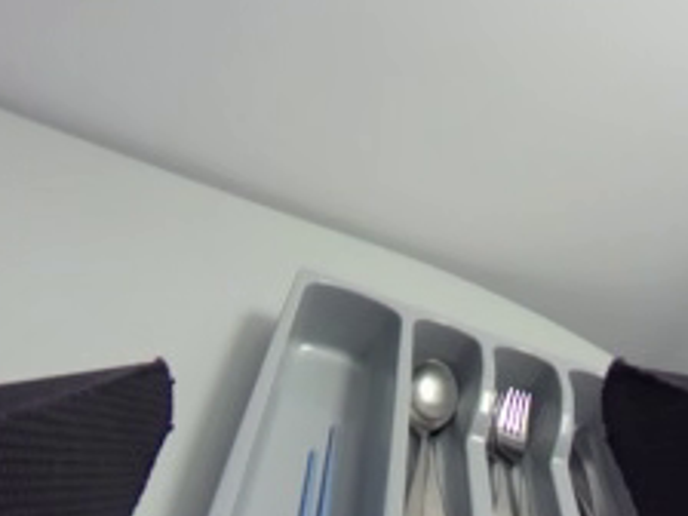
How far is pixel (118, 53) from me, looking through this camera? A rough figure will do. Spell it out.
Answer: Twenty-eight inches
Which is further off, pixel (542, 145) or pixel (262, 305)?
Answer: Pixel (542, 145)
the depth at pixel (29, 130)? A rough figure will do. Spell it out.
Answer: Twenty-eight inches
